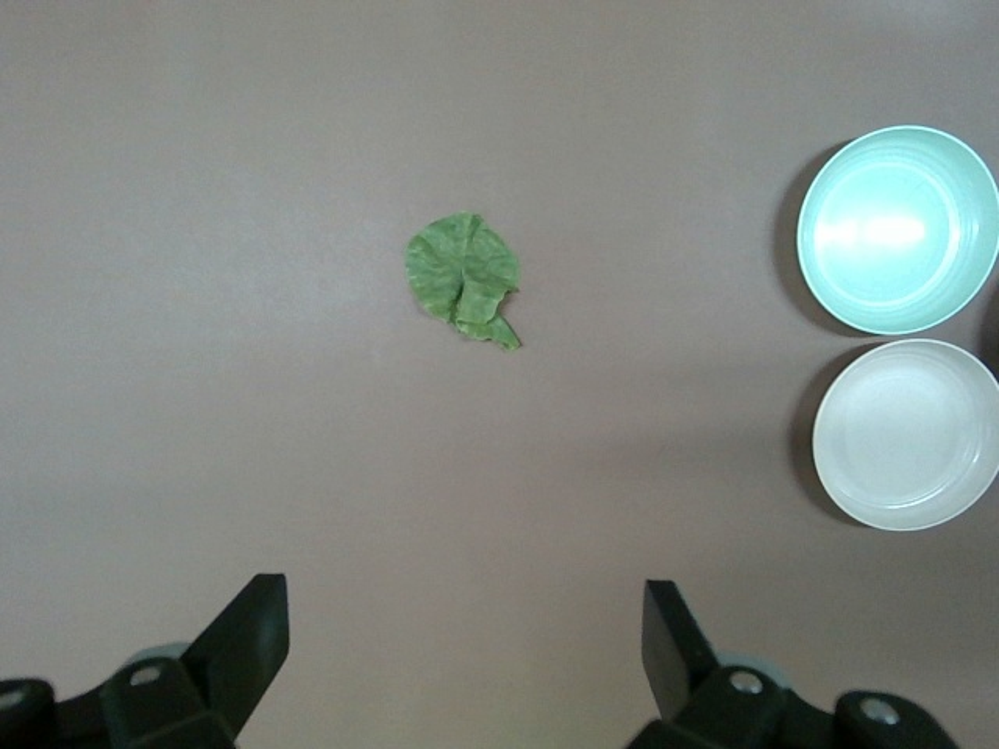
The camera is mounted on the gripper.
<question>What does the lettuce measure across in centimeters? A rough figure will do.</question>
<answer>11 centimeters</answer>
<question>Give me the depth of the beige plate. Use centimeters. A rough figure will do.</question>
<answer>63 centimeters</answer>
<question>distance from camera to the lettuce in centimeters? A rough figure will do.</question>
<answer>61 centimeters</answer>
